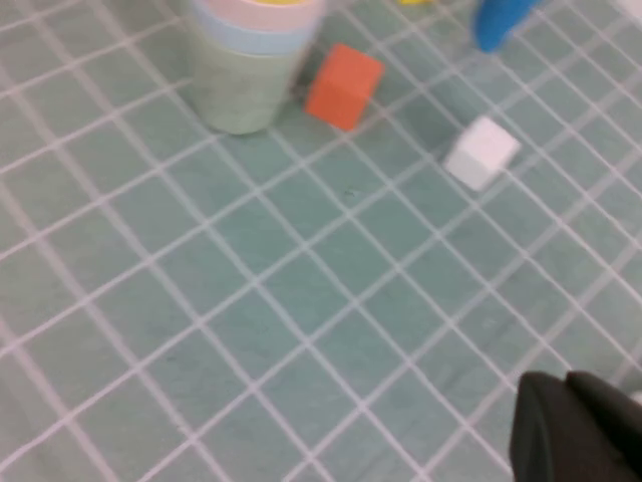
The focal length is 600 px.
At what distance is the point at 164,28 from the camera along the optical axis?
0.423m

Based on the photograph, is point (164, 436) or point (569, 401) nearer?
point (569, 401)

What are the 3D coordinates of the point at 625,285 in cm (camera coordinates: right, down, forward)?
(21.8, 2.5, 42.7)

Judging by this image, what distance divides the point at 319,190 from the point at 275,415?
0.487ft

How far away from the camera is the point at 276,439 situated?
33.0cm

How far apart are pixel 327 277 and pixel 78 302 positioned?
0.144m

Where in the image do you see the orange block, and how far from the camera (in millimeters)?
(344, 86), 407 millimeters

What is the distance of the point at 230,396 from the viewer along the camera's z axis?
334mm

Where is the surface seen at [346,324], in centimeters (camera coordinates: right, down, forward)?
(2.0, 4.6, 36.7)

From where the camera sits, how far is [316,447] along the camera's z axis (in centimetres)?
33.4

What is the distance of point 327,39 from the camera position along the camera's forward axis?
17.89 inches

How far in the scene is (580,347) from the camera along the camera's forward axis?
39.9 cm

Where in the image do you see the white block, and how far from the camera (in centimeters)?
(482, 152), 40.8 centimeters

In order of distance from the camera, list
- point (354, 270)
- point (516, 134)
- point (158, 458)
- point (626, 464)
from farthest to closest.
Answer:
point (516, 134), point (354, 270), point (158, 458), point (626, 464)

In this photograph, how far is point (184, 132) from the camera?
39.5 cm

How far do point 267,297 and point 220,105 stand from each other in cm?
12.4

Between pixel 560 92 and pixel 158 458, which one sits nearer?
pixel 158 458

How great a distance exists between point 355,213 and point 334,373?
108mm

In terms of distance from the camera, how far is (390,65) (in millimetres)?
458
